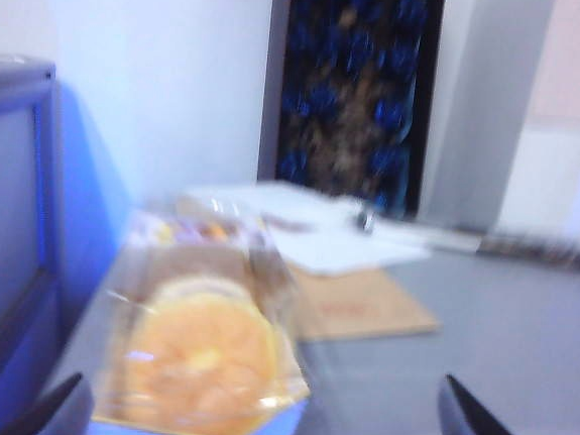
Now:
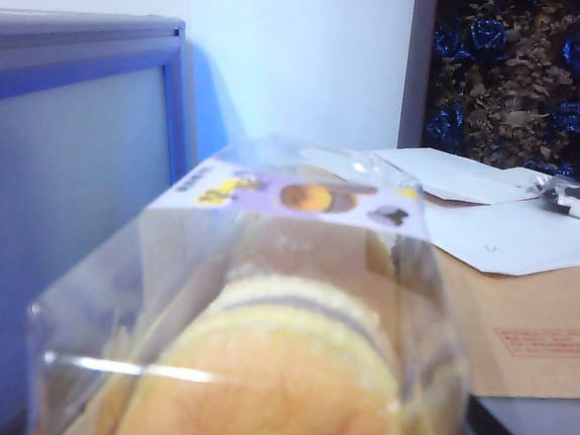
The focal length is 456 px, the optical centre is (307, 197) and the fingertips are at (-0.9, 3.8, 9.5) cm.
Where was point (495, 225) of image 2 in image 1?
[324, 242]
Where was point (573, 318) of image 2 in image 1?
[363, 296]
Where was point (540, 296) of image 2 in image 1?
[346, 285]
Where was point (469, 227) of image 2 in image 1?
[306, 244]
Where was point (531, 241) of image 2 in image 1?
[345, 253]
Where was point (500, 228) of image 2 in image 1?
[327, 244]
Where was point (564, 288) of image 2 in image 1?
[361, 280]
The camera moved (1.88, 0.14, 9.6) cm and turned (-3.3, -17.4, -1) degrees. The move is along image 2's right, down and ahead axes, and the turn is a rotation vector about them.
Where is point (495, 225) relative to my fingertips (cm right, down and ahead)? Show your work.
Same point in image 1: (324, 242)
Lens distortion: small
With the camera's turn undone = (324, 242) rotated by (3.3, 17.4, 1) degrees = (468, 219)
Shift in x = 468 - 495 = -27 px
Pixels from centre = 468 - 307 = 161 px
Depth = (focal length · move right - pixels from centre · move ahead) / shift = (456 · 1.88 - 161 · 9.6) / (-27) = (857.28 - 1545.6) / (-27) = -688.32 / (-27) = 25.5 cm
Right of the camera = (x - centre x) · depth / focal length = (495 - 307) · 25.5 / 456 = 10.5 cm
Down from the camera = (y - centre y) · depth / focal length = (225 - 197) · 25.5 / 456 = 1.6 cm
Offset = (right, down, depth) - fingertips = (10.5, 1.6, 25.5) - (-0.9, 3.8, 9.5) = (11.4, -2.2, 16.0) cm
Would the fingertips close on that exact spot? no
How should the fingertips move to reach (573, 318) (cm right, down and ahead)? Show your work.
Same point in image 1: (363, 296)
Lens distortion: small
With the camera's turn undone = (363, 296) rotated by (3.3, 17.4, 1) degrees = (511, 278)
Shift in x = 511 - 573 = -62 px
Pixels from centre = 511 - 307 = 204 px
Depth = (focal length · move right - pixels from centre · move ahead) / shift = (456 · 1.88 - 204 · 9.6) / (-62) = (857.28 - 1958.4) / (-62) = -1101.12 / (-62) = 17.8 cm
Right of the camera = (x - centre x) · depth / focal length = (573 - 307) · 17.8 / 456 = 10.4 cm
Down from the camera = (y - centre y) · depth / focal length = (318 - 197) · 17.8 / 456 = 4.7 cm
Offset = (right, down, depth) - fingertips = (10.4, 4.7, 17.8) - (-0.9, 3.8, 9.5) = (11.3, 0.9, 8.3) cm
Would the fingertips close on that exact spot? no
